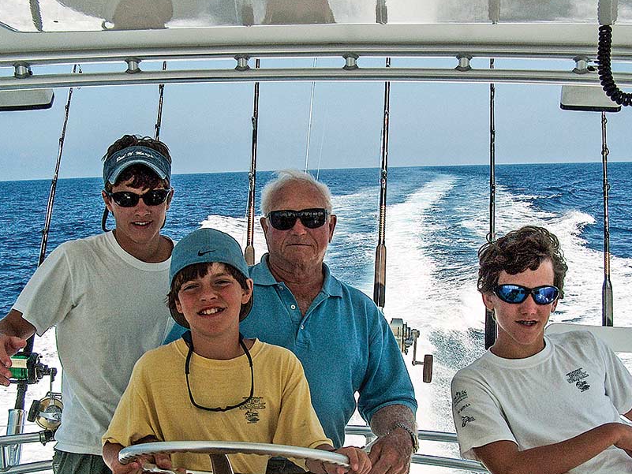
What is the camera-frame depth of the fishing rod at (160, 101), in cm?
371.9
